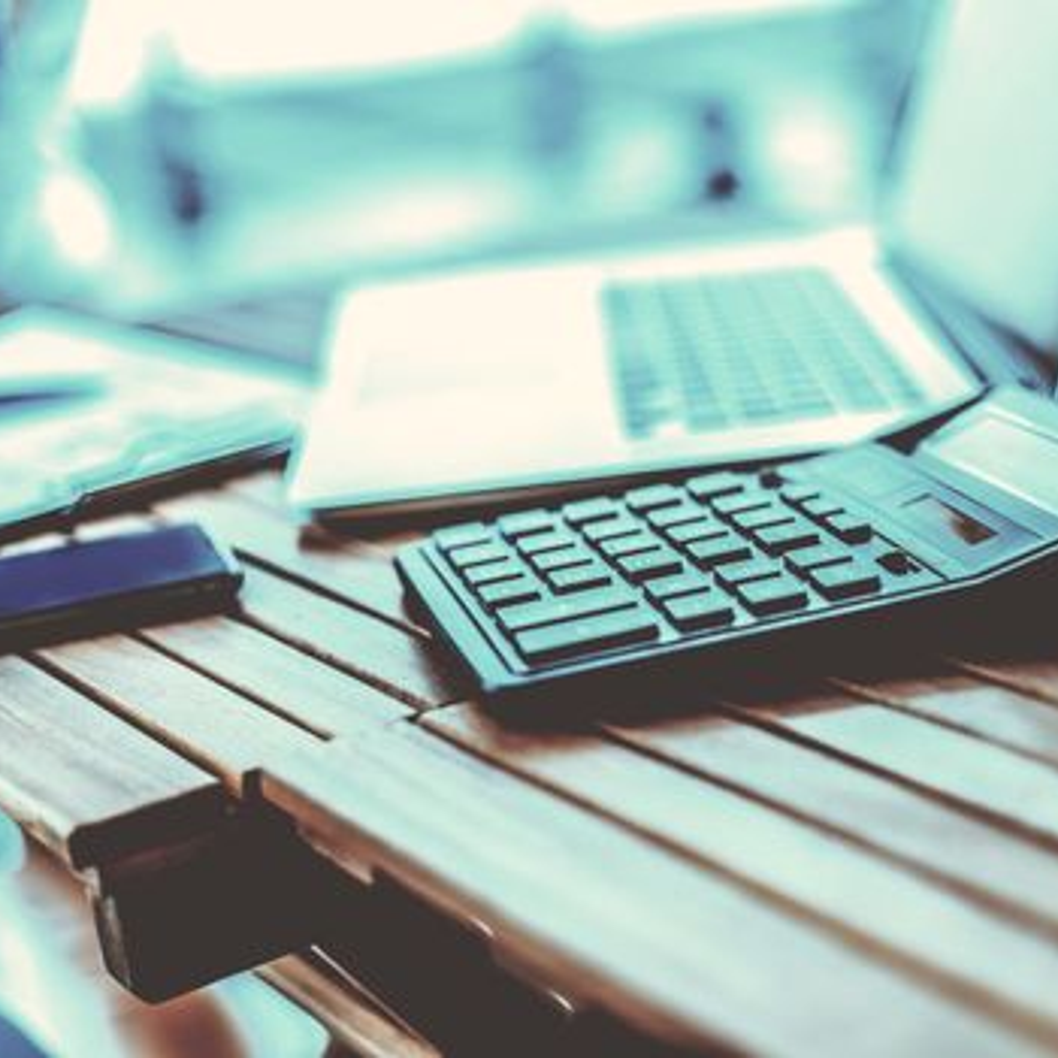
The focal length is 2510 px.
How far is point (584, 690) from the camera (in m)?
0.519
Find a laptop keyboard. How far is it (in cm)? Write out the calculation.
Location: (745, 352)
Edges: (612, 346), (908, 373)
Apparent span = √((908 - 612)² + (373 - 346)²) = 297 px
Physical span ≈ 8.8 cm
Distance = focal length × physical span / apparent span = 2510 × 8.8 / 297 = 74.4 cm
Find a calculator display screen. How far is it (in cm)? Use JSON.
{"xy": [1041, 467], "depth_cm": 57.6}
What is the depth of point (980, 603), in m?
0.541
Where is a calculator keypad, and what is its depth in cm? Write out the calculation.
Location: (666, 563)
Edges: (460, 581), (920, 563)
Apparent span = √((920 - 460)² + (581 - 563)²) = 460 px
Physical span ≈ 10.2 cm
Distance = focal length × physical span / apparent span = 2510 × 10.2 / 460 = 55.7 cm
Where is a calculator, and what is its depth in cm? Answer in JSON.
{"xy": [805, 554], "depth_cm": 55.6}
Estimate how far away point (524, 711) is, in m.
0.518
